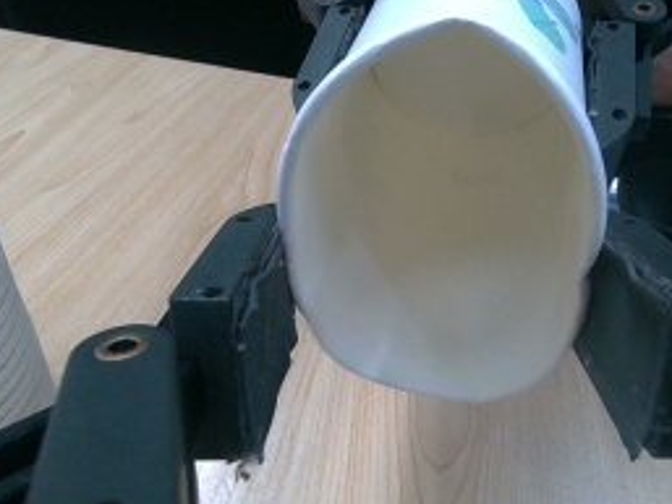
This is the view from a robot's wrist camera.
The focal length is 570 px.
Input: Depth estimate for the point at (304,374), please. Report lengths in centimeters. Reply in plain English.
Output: The distance between the lens and the point at (304,374) is 24.6 centimeters.
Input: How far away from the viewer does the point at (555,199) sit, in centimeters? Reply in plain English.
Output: The point at (555,199) appears at a camera distance of 10.9 centimeters.
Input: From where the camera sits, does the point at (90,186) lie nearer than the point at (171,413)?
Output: no
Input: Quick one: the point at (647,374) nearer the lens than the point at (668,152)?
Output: yes
